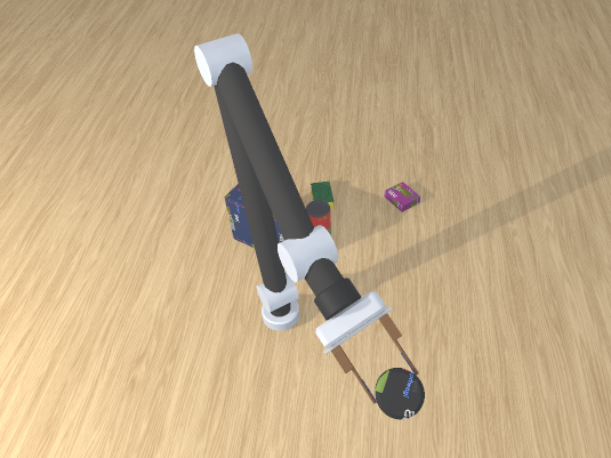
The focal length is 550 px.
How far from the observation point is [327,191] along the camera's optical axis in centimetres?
164.2

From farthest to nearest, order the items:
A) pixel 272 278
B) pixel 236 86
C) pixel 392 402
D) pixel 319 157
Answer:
pixel 319 157
pixel 272 278
pixel 236 86
pixel 392 402

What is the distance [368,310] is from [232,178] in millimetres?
998

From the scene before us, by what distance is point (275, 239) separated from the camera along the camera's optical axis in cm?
120.3

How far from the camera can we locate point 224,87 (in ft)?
3.071

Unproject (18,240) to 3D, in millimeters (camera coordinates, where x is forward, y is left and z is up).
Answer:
(1628, 825, -33)

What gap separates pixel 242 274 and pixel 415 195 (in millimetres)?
555

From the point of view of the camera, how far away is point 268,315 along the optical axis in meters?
1.352

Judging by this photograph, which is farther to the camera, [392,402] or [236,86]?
[236,86]

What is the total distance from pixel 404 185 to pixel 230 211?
533 mm

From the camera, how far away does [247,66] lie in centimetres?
95.6

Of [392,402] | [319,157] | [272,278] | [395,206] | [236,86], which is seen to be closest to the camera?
[392,402]

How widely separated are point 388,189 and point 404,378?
91.7 cm

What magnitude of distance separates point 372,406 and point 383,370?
91mm

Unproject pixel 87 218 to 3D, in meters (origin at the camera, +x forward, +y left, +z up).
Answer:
(1.675, 0.648, 0.030)

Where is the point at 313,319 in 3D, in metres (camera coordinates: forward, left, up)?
(1.379, -0.020, -0.225)

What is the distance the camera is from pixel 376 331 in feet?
4.403

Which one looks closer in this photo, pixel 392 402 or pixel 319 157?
pixel 392 402

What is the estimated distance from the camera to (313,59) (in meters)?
2.239

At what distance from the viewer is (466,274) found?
1446 mm

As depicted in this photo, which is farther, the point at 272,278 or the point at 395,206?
the point at 395,206

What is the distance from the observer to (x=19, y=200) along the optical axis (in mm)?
1748

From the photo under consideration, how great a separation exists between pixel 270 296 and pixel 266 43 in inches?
56.02
